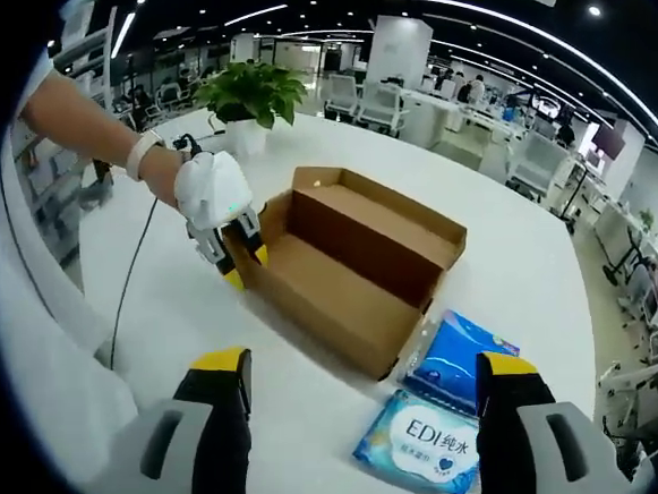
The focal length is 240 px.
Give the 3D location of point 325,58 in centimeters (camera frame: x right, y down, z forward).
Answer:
(-23.0, -459.2, 450.1)

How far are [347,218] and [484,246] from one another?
34.9cm

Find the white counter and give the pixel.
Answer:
(128, 312)

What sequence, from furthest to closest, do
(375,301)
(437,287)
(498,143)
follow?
(498,143) → (375,301) → (437,287)

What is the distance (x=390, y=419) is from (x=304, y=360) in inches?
5.37

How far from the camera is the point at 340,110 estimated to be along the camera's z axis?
9.213 ft

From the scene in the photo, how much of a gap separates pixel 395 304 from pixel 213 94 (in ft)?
2.479

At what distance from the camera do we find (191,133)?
961mm

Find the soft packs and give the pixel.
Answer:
[429,448]

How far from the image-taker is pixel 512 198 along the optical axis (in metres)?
0.677

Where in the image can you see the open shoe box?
(356, 269)

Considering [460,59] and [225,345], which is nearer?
[225,345]

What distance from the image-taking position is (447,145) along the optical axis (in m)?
3.317

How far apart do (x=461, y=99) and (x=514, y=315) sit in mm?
5119

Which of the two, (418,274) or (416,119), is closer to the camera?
(418,274)

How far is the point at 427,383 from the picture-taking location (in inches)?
9.25

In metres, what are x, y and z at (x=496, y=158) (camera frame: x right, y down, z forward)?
(1.899, -1.043, 2.116)

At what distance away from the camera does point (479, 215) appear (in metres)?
0.562

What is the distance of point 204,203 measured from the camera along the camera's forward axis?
0.668 ft

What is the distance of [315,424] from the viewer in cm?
22.6
